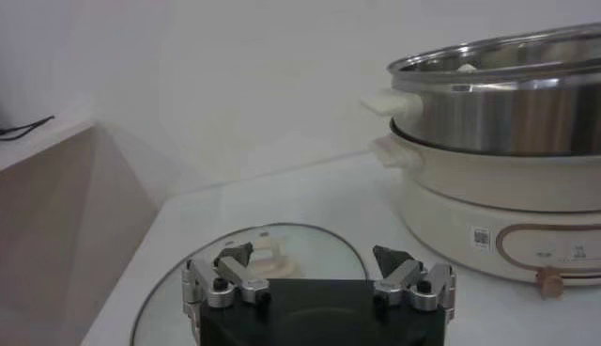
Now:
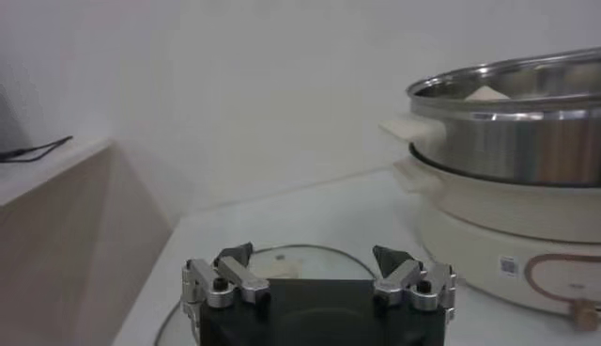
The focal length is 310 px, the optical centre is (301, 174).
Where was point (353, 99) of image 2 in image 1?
[339, 80]
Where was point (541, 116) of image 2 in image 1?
[516, 85]
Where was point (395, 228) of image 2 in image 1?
[378, 207]
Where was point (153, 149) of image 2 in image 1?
[138, 130]
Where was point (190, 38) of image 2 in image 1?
[173, 15]
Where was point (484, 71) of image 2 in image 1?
[465, 50]
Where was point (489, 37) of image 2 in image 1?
[476, 18]
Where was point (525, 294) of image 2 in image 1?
[496, 264]
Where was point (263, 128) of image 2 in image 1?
[249, 109]
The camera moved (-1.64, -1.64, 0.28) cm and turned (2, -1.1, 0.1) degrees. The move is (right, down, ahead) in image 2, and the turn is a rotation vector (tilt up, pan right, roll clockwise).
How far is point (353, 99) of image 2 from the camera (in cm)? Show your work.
In image 1: (339, 80)
Lens distortion: small
Without the rotation = (339, 80) rotated by (-2, 1.1, -0.1) degrees = (344, 91)
Disparity in x = 344 − 353 = -9 px, too small to triangulate
Depth ≈ 64.5 cm
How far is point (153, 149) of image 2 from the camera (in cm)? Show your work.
In image 1: (138, 130)
Lens distortion: small
Without the rotation = (138, 130) rotated by (-2, 1.1, -0.1) degrees = (146, 142)
Disparity in x = 146 − 153 = -7 px, too small to triangulate
Depth ≈ 65.0 cm
